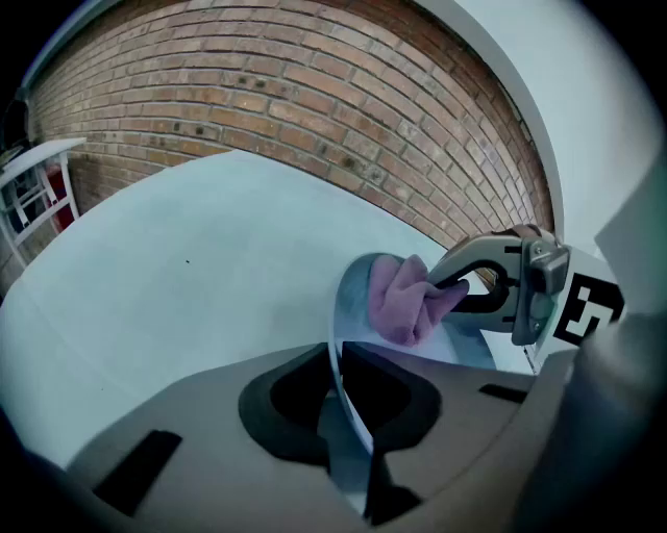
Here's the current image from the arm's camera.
Question: Is the surface at [309, 175] nearer the camera than the surface at [316, 307], or is it the reverse?
Answer: The surface at [316, 307].

Question: Find the depth of the surface at [352, 281]. Measure in inches.
Answer: ~5.9 inches.

Question: Estimate how far from the lens the surface at [317, 176] is. Measure in inches.
Answer: ~17.9 inches.

Question: Along the viewing direction, how far away is the surface at [252, 225] (inches)?
Answer: ~7.1 inches.

Question: Say the depth of the surface at [207, 273]. Measure in inches.
Answer: ~4.5 inches.

